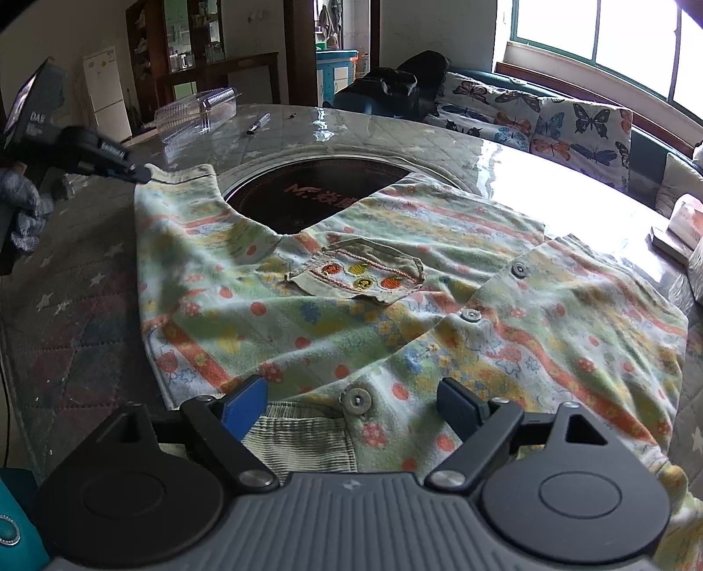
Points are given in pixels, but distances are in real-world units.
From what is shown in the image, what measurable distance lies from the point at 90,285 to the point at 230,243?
0.145 m

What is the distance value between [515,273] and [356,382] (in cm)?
14.9

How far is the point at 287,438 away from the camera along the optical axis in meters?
0.140

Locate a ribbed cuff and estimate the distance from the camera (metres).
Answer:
[303, 435], 0.140 metres

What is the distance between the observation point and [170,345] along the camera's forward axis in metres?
0.172

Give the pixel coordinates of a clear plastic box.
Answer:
(198, 112)

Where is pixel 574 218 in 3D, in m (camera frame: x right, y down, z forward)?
(0.260, -0.100, 0.305)

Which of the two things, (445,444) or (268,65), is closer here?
(445,444)

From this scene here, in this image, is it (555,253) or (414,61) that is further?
(414,61)

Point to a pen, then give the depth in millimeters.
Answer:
[258,123], 513 millimeters

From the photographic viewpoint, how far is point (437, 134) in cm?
48.8

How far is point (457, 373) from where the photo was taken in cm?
16.2

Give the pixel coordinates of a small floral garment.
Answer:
(396, 316)

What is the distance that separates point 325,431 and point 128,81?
16.994 feet

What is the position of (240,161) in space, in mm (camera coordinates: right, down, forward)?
(-151, -195, 400)

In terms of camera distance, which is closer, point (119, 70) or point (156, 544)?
point (156, 544)

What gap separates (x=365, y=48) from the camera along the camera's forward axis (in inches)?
125.71

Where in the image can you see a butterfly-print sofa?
(549,119)

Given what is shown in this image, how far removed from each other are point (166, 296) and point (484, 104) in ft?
6.120

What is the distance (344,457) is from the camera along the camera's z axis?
0.132 metres

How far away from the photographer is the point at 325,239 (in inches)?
10.04

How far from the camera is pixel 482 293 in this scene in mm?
203

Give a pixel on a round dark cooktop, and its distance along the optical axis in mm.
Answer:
(317,193), 328 mm
